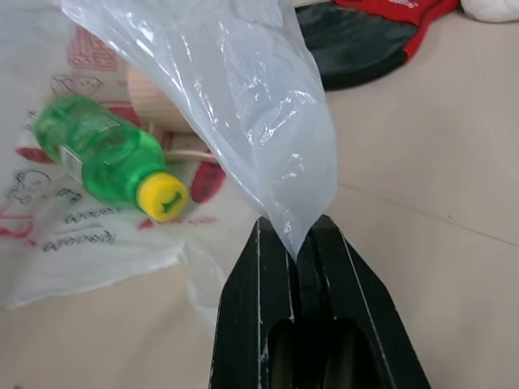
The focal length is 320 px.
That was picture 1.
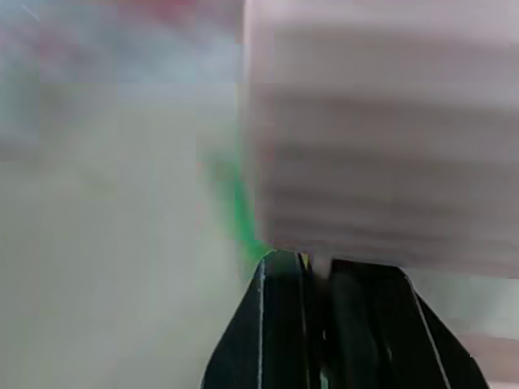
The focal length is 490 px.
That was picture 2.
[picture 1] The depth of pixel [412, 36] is 31.0 cm.
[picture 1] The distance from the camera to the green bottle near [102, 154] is 19.7 cm.
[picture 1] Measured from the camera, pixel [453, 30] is 34.1 cm away.
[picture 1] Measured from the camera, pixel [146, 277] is 19.5 cm away.
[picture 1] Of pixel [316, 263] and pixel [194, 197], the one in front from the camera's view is pixel [316, 263].
